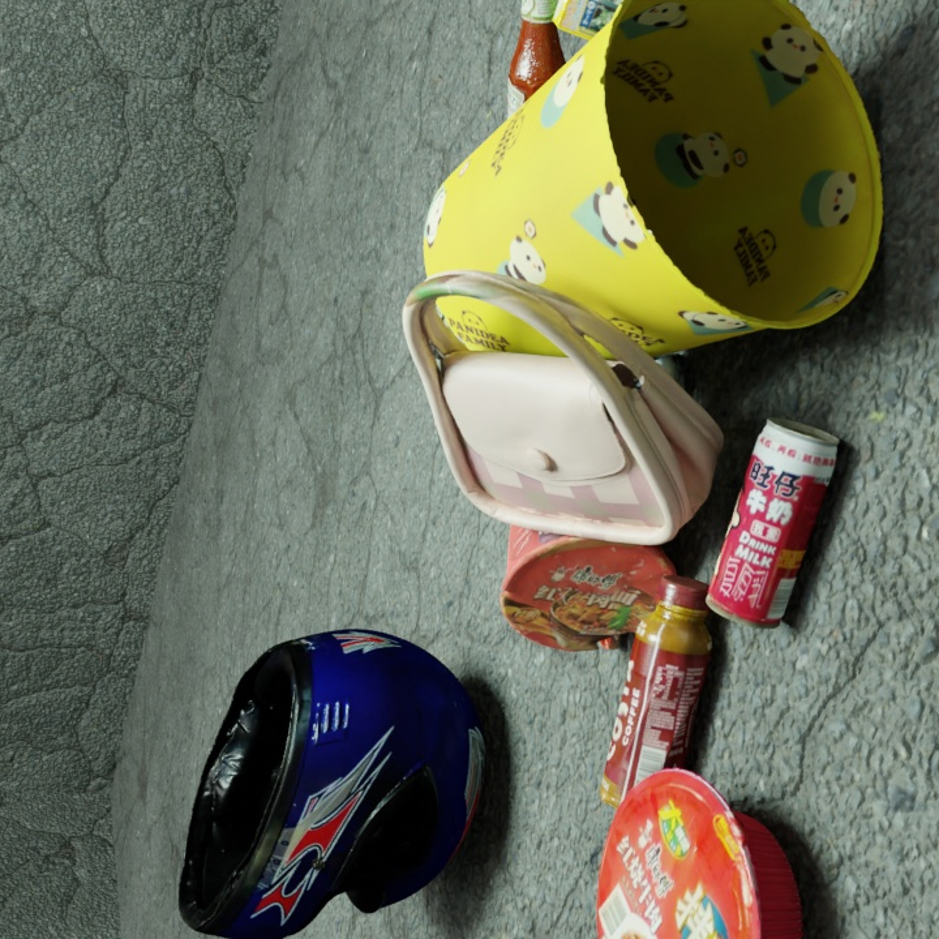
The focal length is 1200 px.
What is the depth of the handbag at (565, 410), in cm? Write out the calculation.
Edges: (401, 323), (713, 479)
True size: about 23.5 cm
Size in the image = sqrt((713 - 401)^2 + (479 - 323)^2) = 349 px
Depth = focal length * true size / size in the image = 1200 * 23.5 / 349 = 80.8 cm
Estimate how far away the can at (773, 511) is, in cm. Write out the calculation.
Edges: (805, 425), (738, 621)
True size: about 13.8 cm
Size in the image = sqrt((805 - 738)^2 + (621 - 425)^2) = 207 px
Depth = focal length * true size / size in the image = 1200 * 13.8 / 207 = 80.0 cm
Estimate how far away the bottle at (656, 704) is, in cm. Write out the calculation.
Edges: (669, 576), (619, 805)
True size: about 17.3 cm
Size in the image = sqrt((669 - 619)^2 + (805 - 576)^2) = 234 px
Depth = focal length * true size / size in the image = 1200 * 17.3 / 234 = 88.7 cm
